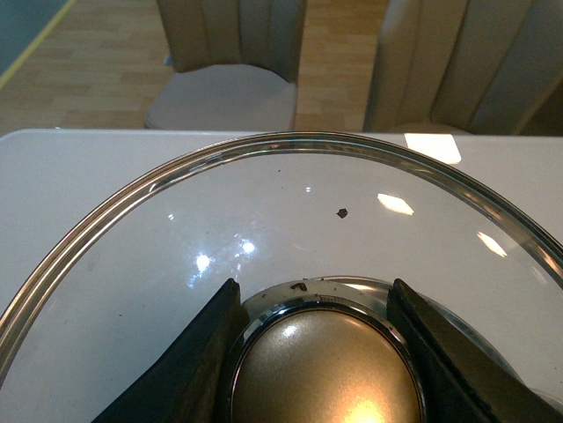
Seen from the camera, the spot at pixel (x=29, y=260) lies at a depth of 45.2cm.
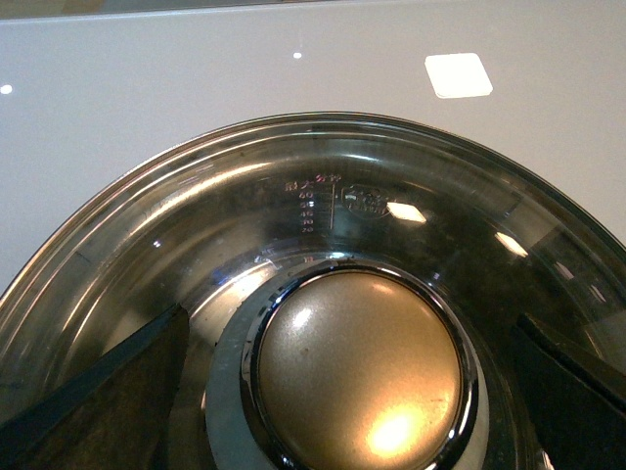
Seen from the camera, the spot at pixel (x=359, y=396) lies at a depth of 7.1cm.
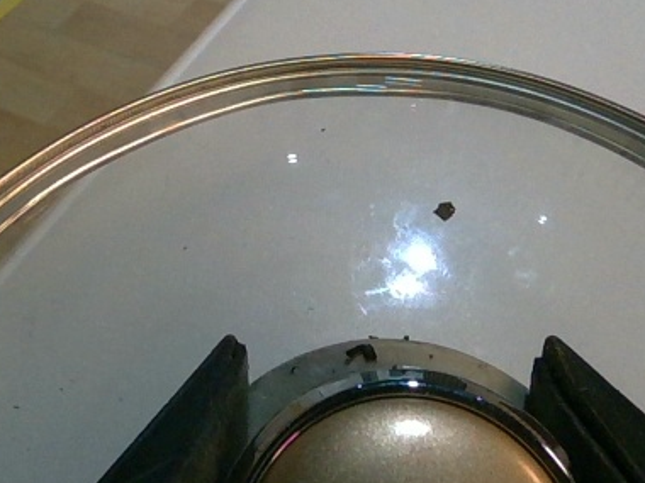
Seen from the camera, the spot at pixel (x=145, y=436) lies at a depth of 7.6cm.
